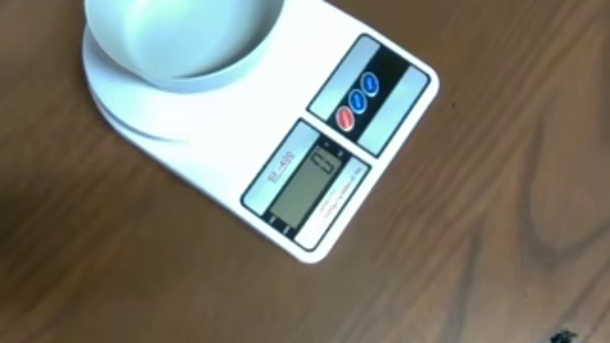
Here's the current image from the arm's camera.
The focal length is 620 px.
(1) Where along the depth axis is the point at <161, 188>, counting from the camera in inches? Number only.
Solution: 15.9
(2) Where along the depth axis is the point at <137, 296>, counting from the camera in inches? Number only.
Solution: 15.1
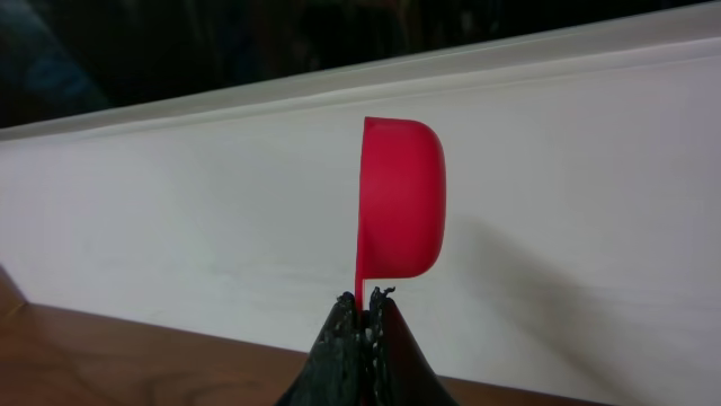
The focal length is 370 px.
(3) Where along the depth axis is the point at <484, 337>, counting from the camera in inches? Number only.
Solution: 16.2
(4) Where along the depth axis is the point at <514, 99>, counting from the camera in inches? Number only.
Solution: 11.4
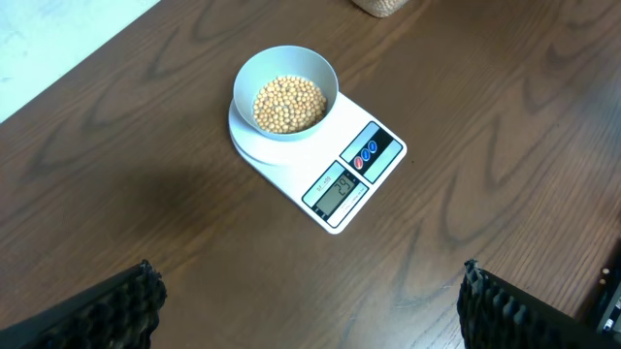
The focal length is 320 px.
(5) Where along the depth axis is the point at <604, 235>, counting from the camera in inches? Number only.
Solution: 15.2
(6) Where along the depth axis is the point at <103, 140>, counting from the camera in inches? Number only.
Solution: 17.3
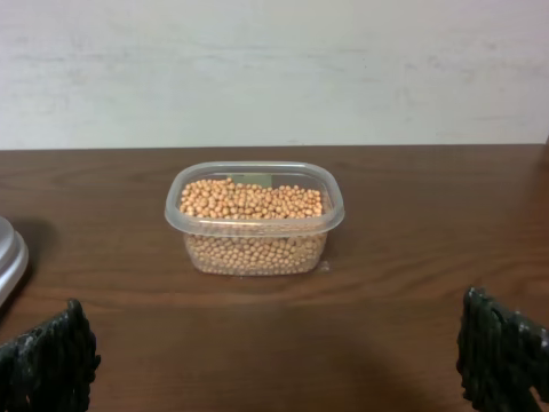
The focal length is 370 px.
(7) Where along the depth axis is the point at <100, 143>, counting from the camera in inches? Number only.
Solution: 23.5
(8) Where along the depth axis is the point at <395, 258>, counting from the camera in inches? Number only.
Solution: 15.1
